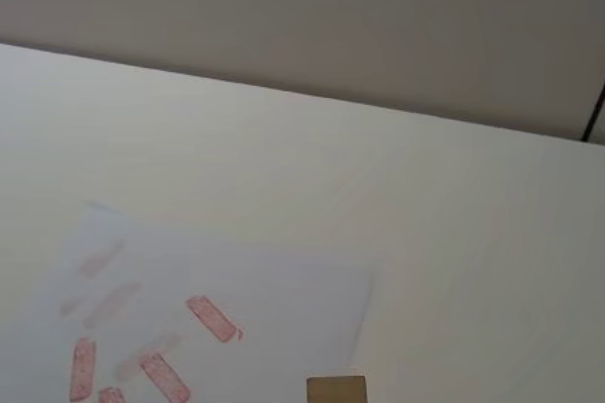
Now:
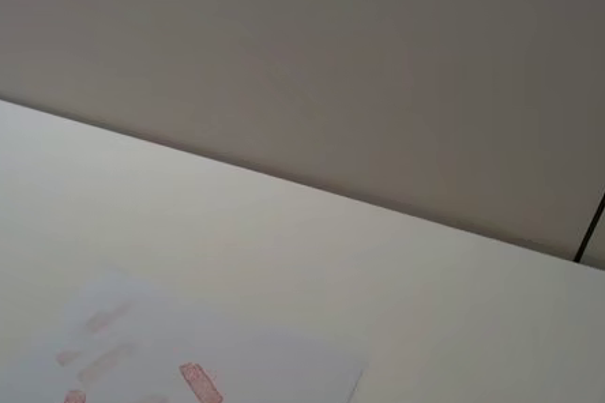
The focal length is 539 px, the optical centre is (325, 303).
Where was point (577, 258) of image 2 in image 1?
[584, 137]
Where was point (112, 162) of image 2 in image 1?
[74, 90]
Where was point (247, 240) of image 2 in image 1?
[234, 159]
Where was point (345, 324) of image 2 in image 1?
[351, 237]
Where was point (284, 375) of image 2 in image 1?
[295, 296]
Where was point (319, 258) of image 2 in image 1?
[314, 169]
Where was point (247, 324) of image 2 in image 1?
[249, 249]
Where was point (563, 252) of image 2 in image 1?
[569, 132]
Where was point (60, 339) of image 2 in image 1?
[57, 288]
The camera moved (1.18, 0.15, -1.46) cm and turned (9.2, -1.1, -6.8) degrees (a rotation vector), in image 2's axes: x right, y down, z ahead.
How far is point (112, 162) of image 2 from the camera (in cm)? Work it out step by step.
Same point in image 1: (74, 90)
Lens distortion: small
Without the rotation = (74, 90) rotated by (-9.2, 1.1, 6.8) degrees = (119, 161)
Disparity in x = 119 - 112 = 7 px, too small to triangulate
Depth ≈ 47.4 cm
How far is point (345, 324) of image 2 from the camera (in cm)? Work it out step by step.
Same point in image 1: (351, 237)
Lens distortion: small
Without the rotation = (351, 237) rotated by (-9.2, 1.1, 6.8) degrees = (364, 328)
Disparity in x = 364 - 345 = 19 px
Pixels from centre = 364 - 325 = 39 px
Depth = (focal length × move right - pixels from centre × move ahead) / disparity = (539 × 1.18 - 39 × (-1.46)) / 19 = (636.02 - (-56.94)) / 19 = 692.96 / 19 = 36.5 cm
